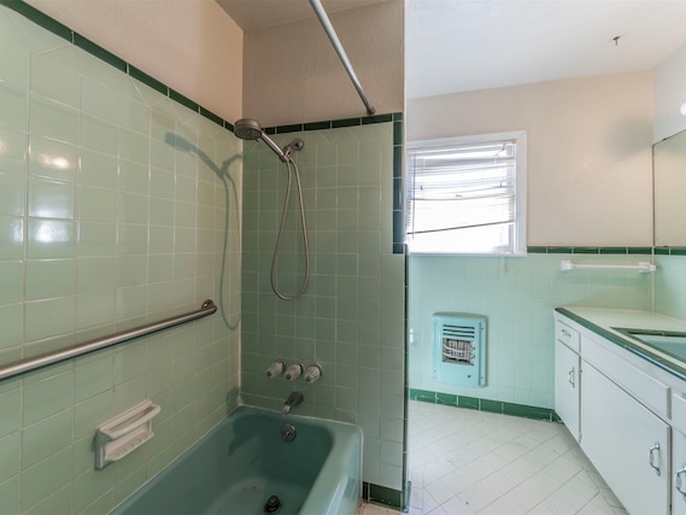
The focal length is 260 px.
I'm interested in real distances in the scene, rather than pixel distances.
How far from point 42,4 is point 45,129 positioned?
1.15 ft

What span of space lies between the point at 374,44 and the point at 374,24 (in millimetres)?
100

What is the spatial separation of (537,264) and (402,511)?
1.81 metres

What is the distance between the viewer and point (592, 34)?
1.45 metres

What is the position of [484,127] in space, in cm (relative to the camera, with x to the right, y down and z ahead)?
(116, -106, 204)

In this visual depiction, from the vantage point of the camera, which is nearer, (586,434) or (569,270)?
(586,434)

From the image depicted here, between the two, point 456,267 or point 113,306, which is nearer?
point 113,306

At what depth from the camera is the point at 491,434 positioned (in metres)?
1.76

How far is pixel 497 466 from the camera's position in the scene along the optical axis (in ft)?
4.92

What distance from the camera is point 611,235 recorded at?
1.75 meters

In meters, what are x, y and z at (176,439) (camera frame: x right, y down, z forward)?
(-0.70, 0.78, 1.16)

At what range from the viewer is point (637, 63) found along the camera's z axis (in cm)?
164

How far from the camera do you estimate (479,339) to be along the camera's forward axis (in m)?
1.98

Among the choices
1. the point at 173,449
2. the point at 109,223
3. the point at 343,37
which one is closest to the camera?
the point at 109,223

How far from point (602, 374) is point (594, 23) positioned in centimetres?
195

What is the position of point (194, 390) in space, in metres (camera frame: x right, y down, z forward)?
(-0.67, 0.61, 1.23)

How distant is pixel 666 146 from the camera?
1565mm

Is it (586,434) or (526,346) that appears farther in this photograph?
(526,346)

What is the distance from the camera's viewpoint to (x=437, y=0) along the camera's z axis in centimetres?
134

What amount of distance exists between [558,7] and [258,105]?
1.71 m

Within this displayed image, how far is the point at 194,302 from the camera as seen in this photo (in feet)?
4.07

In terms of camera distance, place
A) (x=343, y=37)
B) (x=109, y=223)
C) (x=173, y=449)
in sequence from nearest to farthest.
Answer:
(x=109, y=223) → (x=173, y=449) → (x=343, y=37)

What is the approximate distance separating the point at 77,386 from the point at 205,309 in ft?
1.55
